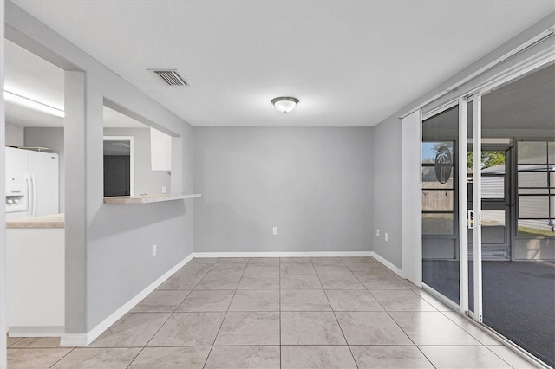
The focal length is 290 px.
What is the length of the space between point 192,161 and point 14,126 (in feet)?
10.5

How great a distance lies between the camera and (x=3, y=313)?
859mm

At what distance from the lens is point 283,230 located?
5.11 m

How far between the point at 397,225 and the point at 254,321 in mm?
2493

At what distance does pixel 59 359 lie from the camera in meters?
2.12

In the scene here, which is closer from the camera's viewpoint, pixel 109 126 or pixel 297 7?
pixel 297 7

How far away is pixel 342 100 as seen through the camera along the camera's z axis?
3549mm

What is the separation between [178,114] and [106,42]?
211 centimetres

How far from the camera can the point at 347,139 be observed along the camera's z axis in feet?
16.8

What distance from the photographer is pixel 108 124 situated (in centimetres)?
498

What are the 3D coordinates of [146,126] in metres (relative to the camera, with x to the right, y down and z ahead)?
(-2.40, -1.05, 5.24)

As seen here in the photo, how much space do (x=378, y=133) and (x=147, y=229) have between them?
3.83 m

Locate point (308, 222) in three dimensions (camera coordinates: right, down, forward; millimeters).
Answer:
(548, 672, 5113)

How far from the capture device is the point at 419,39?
2.09 metres

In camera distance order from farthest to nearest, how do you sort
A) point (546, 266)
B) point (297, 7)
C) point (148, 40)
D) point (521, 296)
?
1. point (546, 266)
2. point (521, 296)
3. point (148, 40)
4. point (297, 7)

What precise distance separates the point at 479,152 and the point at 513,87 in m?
1.24

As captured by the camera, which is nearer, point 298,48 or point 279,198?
point 298,48

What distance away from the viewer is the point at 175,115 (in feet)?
13.9

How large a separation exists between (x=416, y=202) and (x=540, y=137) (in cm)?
299

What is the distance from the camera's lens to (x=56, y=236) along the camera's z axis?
2402 mm

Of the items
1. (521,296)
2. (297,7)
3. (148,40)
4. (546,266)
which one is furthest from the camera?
(546,266)

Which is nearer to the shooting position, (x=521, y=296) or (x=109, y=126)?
(x=521, y=296)

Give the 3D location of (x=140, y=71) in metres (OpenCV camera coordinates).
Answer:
(-1.28, -1.06, 2.68)
